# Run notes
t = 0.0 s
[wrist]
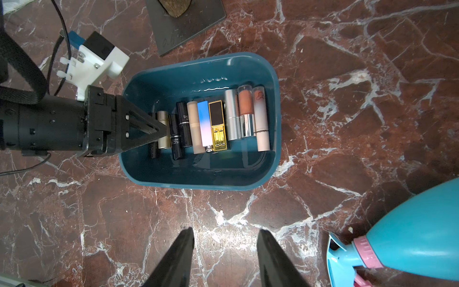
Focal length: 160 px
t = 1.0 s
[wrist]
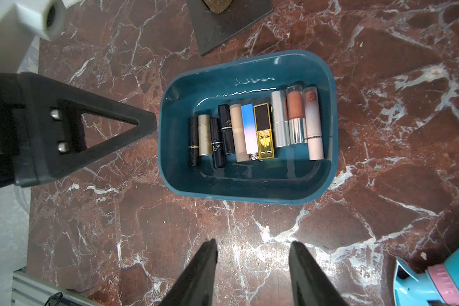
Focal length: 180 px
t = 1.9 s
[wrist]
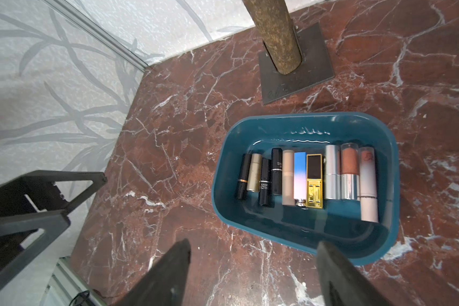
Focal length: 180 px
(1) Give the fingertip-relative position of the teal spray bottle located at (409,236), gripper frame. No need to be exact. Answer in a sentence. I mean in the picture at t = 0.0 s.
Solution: Move the gripper 193 mm right, 68 mm down and 50 mm forward.
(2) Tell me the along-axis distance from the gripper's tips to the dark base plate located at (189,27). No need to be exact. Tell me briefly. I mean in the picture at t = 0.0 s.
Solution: Estimated 299 mm.
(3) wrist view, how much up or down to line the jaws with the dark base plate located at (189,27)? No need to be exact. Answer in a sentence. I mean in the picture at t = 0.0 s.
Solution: It's 135 mm up.
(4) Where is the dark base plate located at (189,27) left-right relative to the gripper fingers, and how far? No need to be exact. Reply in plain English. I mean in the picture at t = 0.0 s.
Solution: 70 mm left to line up with the dark base plate located at (189,27).
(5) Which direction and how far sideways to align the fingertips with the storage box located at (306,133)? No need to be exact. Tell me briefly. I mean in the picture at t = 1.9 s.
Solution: 89 mm right, approximately.
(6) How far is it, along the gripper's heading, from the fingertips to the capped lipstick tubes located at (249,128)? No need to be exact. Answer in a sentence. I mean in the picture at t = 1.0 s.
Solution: I'd say 190 mm.
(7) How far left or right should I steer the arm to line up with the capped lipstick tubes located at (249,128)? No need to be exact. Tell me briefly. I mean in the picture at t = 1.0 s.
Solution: Roughly 5 mm left.
